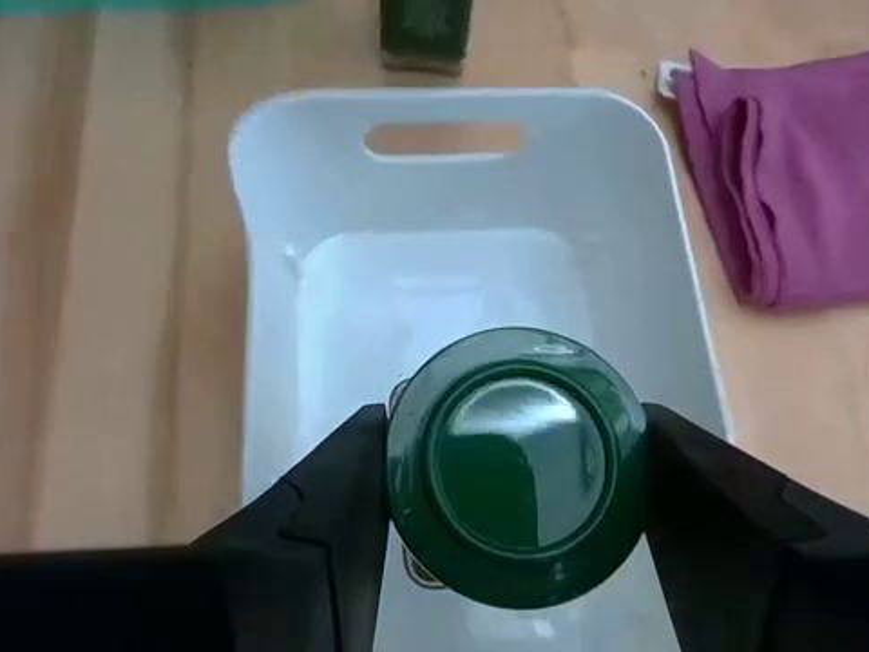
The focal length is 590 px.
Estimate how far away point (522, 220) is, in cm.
25.4
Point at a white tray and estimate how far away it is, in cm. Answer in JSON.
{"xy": [417, 250], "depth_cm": 25.7}
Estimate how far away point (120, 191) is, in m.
0.256
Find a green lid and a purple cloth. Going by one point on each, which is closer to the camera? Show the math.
Green lid: at (518, 417), depth ≈ 9.3 cm
Purple cloth: at (864, 153), depth ≈ 27.8 cm
Comparison: 9.3 < 27.8
Answer: green lid
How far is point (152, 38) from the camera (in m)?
0.285
